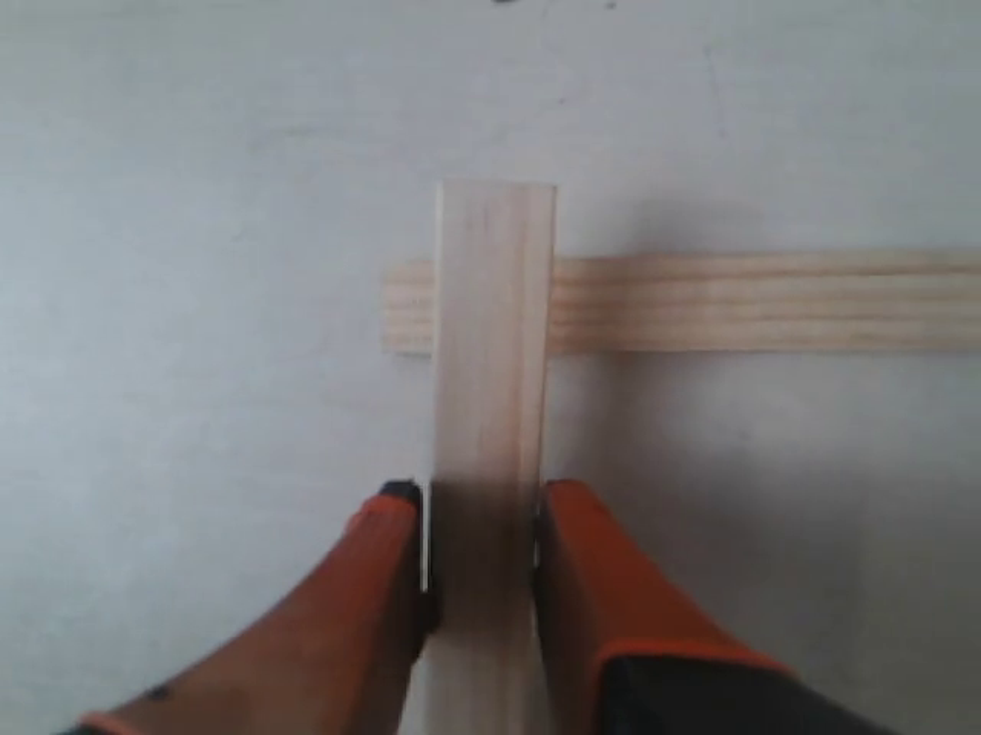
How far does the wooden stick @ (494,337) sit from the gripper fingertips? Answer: The wooden stick @ (494,337) is 1.3 in away.
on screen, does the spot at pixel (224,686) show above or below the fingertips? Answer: In the photo, the spot at pixel (224,686) is below the fingertips.
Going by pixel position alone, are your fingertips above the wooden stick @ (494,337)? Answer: No.
